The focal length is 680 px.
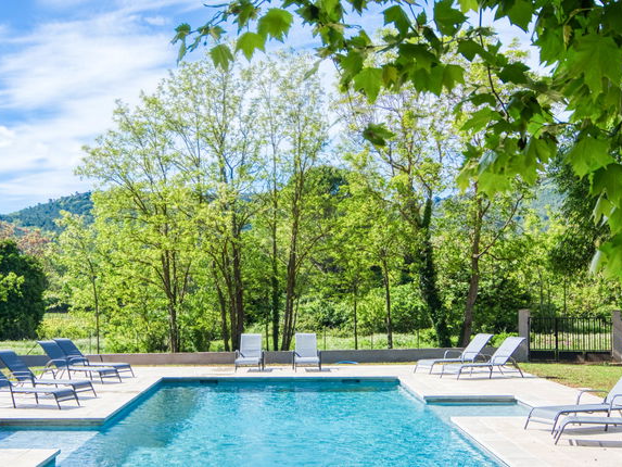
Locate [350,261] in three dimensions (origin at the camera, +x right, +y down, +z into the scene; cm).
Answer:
(119, 84, 2074)

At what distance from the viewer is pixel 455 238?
2102cm

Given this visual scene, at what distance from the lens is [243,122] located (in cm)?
2108

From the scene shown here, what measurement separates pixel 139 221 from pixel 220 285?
3375 mm

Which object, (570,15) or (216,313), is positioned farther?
(216,313)

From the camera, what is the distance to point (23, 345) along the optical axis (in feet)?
90.9

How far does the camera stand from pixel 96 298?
68.5 ft

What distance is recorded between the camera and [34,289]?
40157 mm

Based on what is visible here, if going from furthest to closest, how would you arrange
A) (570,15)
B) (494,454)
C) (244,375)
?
(244,375)
(494,454)
(570,15)

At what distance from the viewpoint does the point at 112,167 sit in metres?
20.5

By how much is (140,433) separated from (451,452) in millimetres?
4626

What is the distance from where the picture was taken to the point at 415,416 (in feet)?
38.4

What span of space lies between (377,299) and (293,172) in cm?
653

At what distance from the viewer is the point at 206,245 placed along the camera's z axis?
65.1 ft

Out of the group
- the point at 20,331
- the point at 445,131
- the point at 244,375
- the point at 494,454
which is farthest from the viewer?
the point at 20,331

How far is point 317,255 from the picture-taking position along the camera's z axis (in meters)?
21.7

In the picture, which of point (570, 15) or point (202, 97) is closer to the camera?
point (570, 15)

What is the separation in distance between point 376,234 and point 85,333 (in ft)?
33.5

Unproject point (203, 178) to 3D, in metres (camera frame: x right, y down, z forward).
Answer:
(-3.32, -1.70, 20.79)

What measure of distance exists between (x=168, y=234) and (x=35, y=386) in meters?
8.83

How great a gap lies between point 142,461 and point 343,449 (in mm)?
2725

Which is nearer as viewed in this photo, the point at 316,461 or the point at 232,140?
the point at 316,461

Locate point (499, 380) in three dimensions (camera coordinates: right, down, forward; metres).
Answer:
(4.11, 3.21, 14.96)
